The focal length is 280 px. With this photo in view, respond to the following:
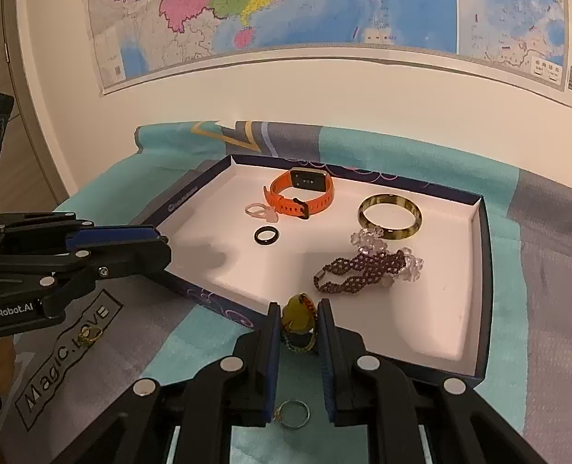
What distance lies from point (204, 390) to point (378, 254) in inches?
6.73

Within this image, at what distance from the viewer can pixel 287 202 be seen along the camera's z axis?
10.58 inches

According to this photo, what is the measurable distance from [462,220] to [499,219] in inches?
1.81

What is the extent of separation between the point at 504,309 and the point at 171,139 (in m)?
0.56

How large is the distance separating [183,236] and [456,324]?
256 millimetres

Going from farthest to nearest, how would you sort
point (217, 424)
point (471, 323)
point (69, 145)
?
point (69, 145) → point (471, 323) → point (217, 424)

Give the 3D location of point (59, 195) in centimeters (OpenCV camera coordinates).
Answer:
(-114.8, -19.5, 108.3)

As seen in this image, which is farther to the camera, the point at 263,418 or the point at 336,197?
the point at 336,197

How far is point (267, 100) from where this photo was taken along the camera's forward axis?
0.38 meters

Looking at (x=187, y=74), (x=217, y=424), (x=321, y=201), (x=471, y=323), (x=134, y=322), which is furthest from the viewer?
(x=187, y=74)

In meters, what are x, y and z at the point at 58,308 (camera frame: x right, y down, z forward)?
(-0.092, 0.030, 0.084)

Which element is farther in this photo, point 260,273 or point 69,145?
point 69,145

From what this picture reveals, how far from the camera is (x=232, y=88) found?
39.3cm

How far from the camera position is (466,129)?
0.855 ft

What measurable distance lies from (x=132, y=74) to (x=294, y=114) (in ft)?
1.34

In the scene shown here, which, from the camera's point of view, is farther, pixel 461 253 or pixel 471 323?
pixel 461 253

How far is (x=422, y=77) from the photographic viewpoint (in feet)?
0.84

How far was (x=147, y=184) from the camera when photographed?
38.9 centimetres

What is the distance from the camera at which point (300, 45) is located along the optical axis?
30.3cm

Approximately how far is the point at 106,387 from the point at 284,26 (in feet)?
1.39

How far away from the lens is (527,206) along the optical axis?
0.24 metres

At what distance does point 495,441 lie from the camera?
0.130ft

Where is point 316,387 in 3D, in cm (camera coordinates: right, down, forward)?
(1.8, 9.3, 15.1)
